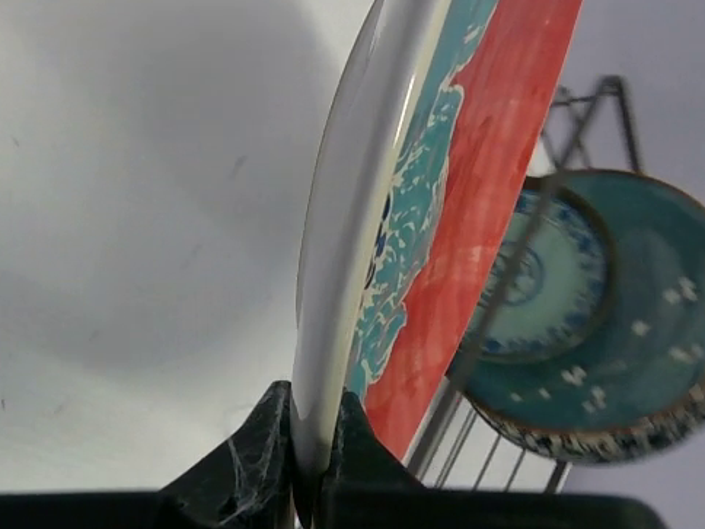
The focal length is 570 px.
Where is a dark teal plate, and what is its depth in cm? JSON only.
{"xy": [654, 372], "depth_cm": 38.4}
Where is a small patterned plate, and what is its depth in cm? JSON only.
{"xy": [558, 300], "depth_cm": 41.8}
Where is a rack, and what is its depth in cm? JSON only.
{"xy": [490, 452], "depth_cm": 67.5}
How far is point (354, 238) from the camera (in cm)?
9.1
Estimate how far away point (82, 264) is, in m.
0.270
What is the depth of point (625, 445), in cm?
39.0
